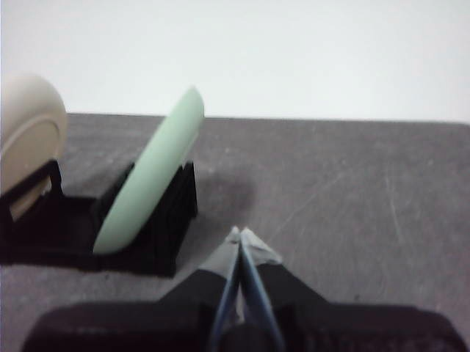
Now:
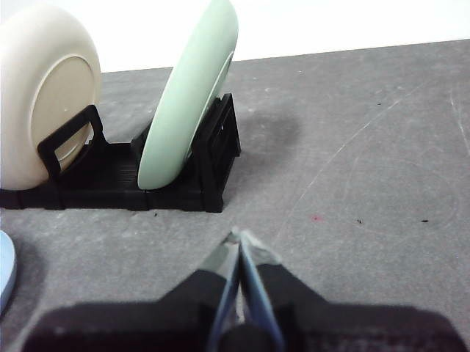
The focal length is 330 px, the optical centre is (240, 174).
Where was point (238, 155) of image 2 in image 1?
[194, 217]
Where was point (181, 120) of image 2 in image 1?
[143, 198]
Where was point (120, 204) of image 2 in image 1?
[71, 263]
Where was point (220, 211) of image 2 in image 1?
[172, 277]
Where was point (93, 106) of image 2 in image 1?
[55, 161]
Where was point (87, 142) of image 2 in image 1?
[42, 194]
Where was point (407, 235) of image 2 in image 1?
hidden
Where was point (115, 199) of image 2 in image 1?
[66, 259]
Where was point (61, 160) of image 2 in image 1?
[14, 214]
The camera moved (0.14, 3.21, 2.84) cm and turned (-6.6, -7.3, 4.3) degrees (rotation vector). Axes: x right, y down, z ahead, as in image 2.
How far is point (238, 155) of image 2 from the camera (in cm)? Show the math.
Match in image 1: (194, 217)
Lens distortion: small
Corrected for the turn = (194, 217) rotated by (6.6, 7.3, -4.3) degrees = (238, 180)
Parallax in y = 180 - 155 = 25 px
Pixels from centre = 180 - 174 = 6 px
Depth = (focal length × move down - pixels from centre × move ahead) / parallax = (330 × 3.21 - 6 × 2.84) / 25 = (1059.3 - 17.04) / 25 = 1042.26 / 25 = 41.7 cm
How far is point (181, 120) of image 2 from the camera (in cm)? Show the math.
Match in image 1: (143, 198)
Lens distortion: small
Corrected for the turn = (143, 198) rotated by (6.6, 7.3, -4.3) degrees = (188, 165)
Parallax in y = 165 - 120 = 45 px
Pixels from centre = 165 - 174 = -9 px
Depth = (focal length × move down - pixels from centre × move ahead) / parallax = (330 × 3.21 - (-9) × 2.84) / 45 = (1059.3 - (-25.56)) / 45 = 1084.86 / 45 = 24.1 cm
